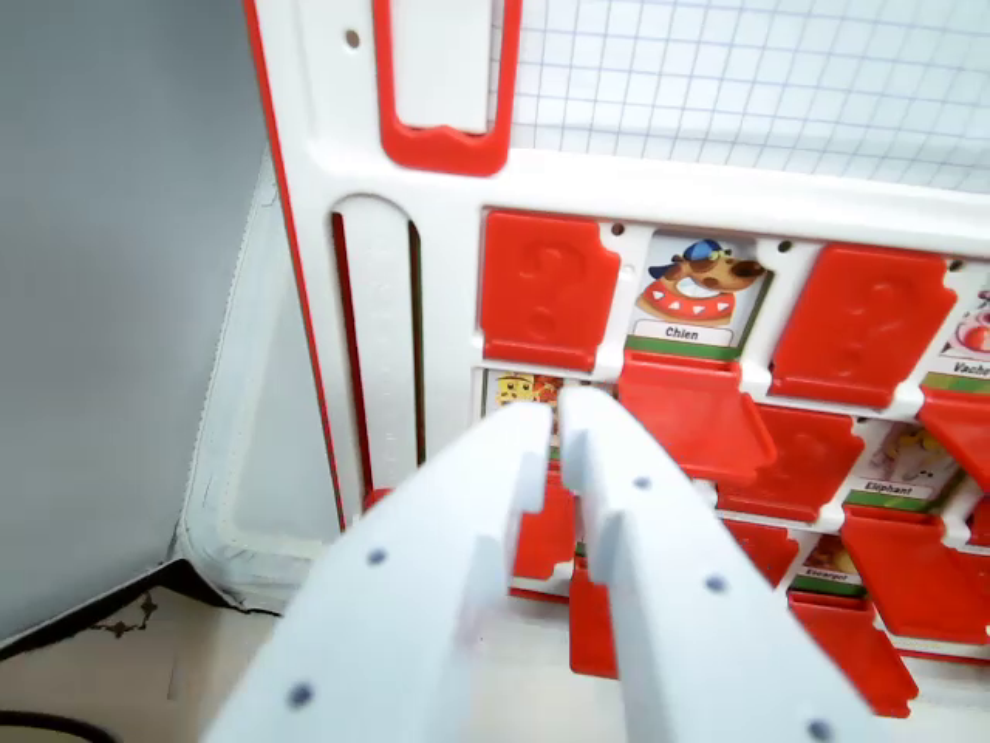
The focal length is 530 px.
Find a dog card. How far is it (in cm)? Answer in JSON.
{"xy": [703, 285], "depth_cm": 11.5}
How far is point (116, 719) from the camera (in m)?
0.195
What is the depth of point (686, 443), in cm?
9.8
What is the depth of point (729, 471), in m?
0.095
